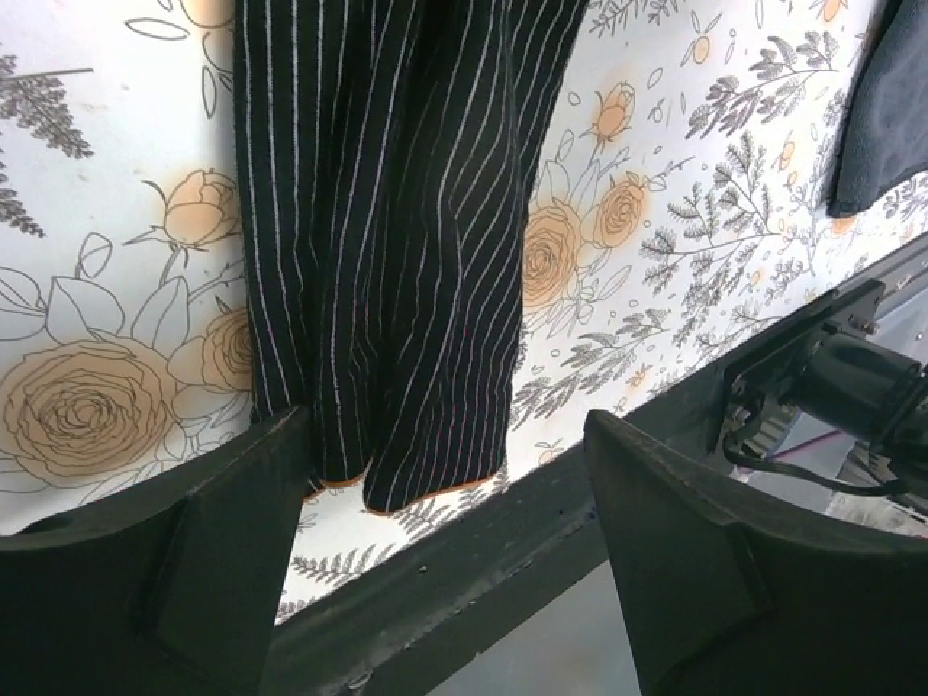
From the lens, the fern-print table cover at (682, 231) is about 0.25 m away.
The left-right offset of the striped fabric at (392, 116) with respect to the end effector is 0.01 m left.
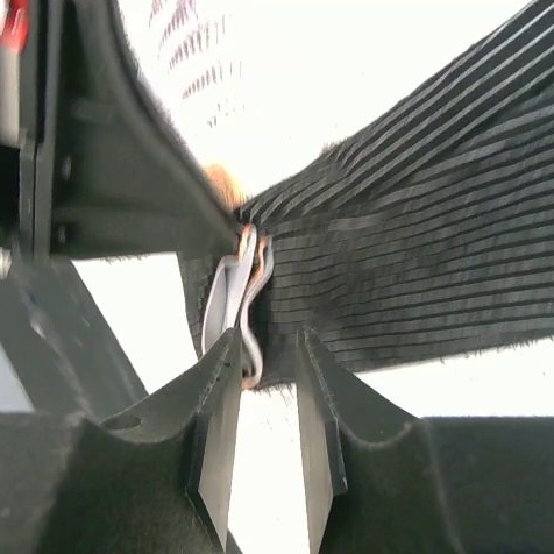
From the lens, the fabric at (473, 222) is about 0.17 m away.
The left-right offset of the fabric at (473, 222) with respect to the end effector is 0.07 m right.
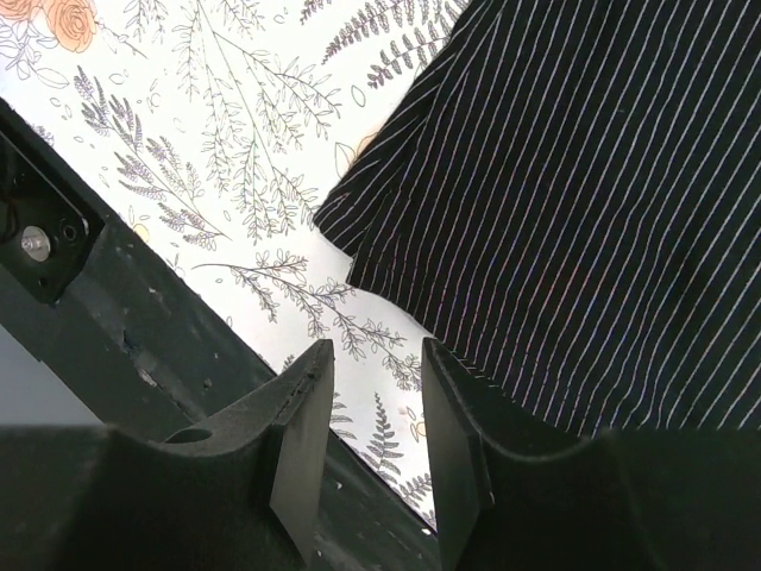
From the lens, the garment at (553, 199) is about 0.17 m away.
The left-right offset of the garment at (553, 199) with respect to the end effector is 0.06 m right.
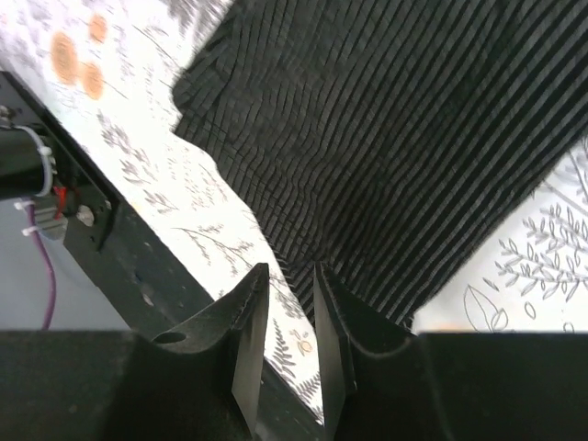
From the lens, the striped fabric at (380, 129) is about 0.17 m away.
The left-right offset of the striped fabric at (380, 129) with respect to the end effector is 0.04 m right.
